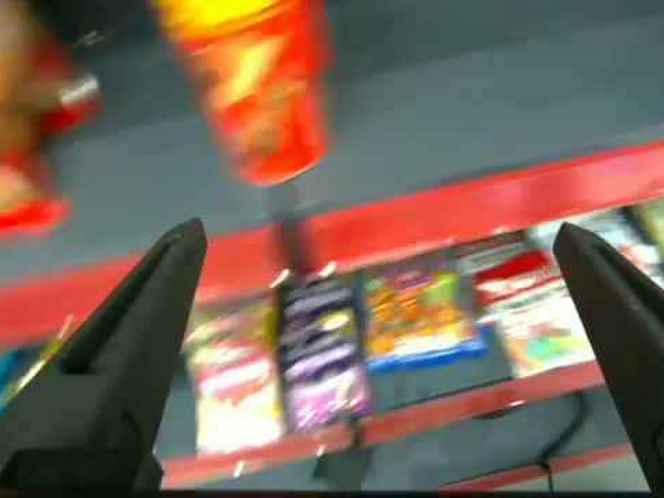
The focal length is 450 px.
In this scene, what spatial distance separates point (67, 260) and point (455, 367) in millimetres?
506

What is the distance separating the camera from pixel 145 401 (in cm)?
8.9

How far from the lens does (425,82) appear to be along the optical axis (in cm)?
37.2

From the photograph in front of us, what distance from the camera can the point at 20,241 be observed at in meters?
0.334

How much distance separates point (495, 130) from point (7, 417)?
12.67 inches

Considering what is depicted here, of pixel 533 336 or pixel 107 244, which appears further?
pixel 533 336

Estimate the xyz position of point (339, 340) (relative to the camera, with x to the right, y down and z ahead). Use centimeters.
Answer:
(1.3, 13.8, 67.5)

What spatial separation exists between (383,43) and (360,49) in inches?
0.92

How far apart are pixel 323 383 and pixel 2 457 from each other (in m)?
0.600

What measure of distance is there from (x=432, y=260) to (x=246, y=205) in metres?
0.460

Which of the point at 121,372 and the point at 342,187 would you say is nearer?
the point at 121,372

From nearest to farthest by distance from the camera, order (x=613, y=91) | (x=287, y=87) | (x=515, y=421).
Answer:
1. (x=287, y=87)
2. (x=613, y=91)
3. (x=515, y=421)

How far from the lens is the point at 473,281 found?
0.689 meters

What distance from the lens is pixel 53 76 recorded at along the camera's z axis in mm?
393

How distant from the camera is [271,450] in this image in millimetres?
627

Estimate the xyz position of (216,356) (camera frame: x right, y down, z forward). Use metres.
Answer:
(-0.171, 0.160, 0.679)

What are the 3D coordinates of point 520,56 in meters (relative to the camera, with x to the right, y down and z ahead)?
(0.161, -0.164, 0.378)

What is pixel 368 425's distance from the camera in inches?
24.50

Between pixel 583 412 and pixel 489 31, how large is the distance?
0.866 metres

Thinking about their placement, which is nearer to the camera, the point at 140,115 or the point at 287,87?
the point at 287,87

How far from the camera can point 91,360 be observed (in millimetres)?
83

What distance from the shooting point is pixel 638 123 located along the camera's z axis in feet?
1.000

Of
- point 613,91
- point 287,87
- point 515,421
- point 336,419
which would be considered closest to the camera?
point 287,87
